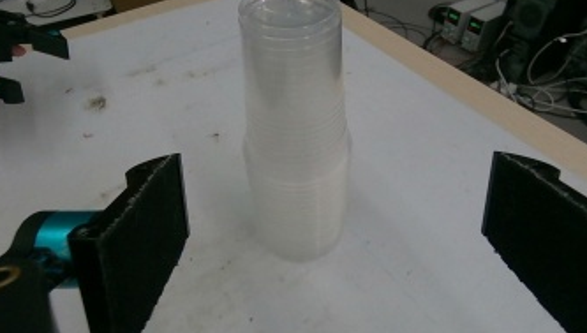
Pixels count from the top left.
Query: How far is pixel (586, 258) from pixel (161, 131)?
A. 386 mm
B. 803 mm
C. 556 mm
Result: A
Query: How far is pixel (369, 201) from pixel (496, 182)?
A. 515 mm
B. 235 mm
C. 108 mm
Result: B
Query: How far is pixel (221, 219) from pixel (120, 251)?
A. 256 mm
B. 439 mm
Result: A
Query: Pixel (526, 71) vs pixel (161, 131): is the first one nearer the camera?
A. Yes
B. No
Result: B
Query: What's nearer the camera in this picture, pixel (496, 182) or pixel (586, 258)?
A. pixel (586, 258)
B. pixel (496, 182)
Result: A
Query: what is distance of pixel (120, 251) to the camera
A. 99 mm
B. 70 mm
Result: B
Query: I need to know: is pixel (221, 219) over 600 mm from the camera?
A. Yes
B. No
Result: B
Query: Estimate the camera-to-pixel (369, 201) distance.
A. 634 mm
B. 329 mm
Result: B
